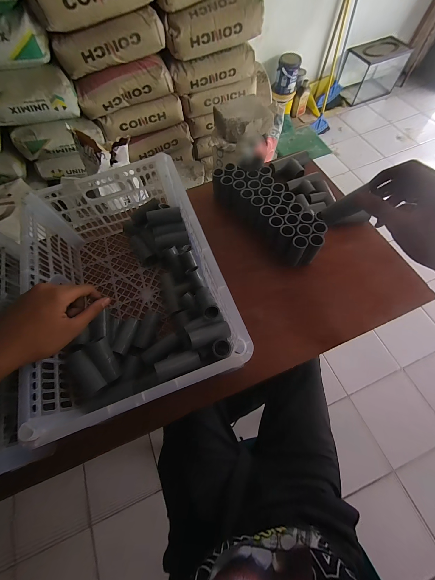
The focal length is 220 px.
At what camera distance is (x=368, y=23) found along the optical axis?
1.534 metres

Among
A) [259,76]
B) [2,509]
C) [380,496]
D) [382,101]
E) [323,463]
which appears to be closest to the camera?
[323,463]

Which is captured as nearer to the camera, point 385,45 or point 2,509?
point 2,509

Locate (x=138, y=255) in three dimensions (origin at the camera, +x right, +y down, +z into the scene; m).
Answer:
(-0.176, -0.076, 0.483)

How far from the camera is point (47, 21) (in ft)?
2.442

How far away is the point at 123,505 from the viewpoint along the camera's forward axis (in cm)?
83.6

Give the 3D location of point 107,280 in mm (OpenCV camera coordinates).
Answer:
(-237, -22, 466)

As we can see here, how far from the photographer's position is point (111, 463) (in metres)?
0.871

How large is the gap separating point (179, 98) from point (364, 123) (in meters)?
1.592

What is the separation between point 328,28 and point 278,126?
1.343 meters

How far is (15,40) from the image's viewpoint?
2.467 feet

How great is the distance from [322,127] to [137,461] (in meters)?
2.403

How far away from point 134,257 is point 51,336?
0.846 feet

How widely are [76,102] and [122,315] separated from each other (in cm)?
104.9

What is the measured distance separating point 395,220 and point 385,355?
1068 millimetres

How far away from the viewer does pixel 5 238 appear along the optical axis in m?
0.431

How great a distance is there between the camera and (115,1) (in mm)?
736

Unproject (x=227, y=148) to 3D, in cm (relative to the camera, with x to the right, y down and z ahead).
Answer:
(4.5, -63.3, 97.1)

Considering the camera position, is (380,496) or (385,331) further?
(385,331)

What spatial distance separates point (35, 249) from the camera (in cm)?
36.1

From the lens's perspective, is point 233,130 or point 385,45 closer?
point 233,130

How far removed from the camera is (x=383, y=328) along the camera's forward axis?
3.453 ft

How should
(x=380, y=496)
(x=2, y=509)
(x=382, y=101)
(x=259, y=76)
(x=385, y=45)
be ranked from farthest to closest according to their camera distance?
1. (x=382, y=101)
2. (x=385, y=45)
3. (x=259, y=76)
4. (x=380, y=496)
5. (x=2, y=509)
